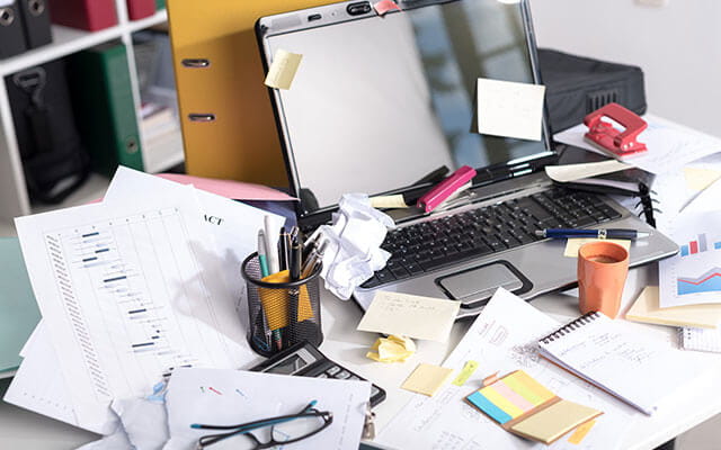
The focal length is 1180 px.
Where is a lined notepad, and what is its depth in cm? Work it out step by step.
Pixel: (619, 360)
Endpoints: (545, 336), (688, 381)
Size in pixels = sqrt((688 - 545)^2 + (381 - 336)^2) = 150 px
Physical size ≈ 15.9 cm
Depth = focal length * physical size / size in pixels = 1180 * 15.9 / 150 = 125.1 cm
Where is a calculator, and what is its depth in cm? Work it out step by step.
Pixel: (312, 367)
Endpoints: (263, 361), (384, 390)
Size in pixels = sqrt((384 - 263)^2 + (390 - 361)^2) = 124 px
Physical size ≈ 13.3 cm
Depth = focal length * physical size / size in pixels = 1180 * 13.3 / 124 = 126.6 cm
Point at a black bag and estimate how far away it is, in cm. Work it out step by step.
Pixel: (46, 132)
Endpoints: (35, 68), (60, 201)
Size in pixels = sqrt((60 - 35)^2 + (201 - 68)^2) = 135 px
Physical size ≈ 27.5 cm
Depth = focal length * physical size / size in pixels = 1180 * 27.5 / 135 = 240.4 cm
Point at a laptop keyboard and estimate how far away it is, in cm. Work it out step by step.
Pixel: (486, 231)
Endpoints: (362, 285), (601, 199)
Size in pixels = sqrt((601 - 362)^2 + (285 - 199)^2) = 254 px
Physical size ≈ 31.0 cm
Depth = focal length * physical size / size in pixels = 1180 * 31.0 / 254 = 144.0 cm
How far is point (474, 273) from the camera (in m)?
1.369
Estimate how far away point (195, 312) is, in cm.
128.9
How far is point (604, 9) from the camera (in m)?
2.586
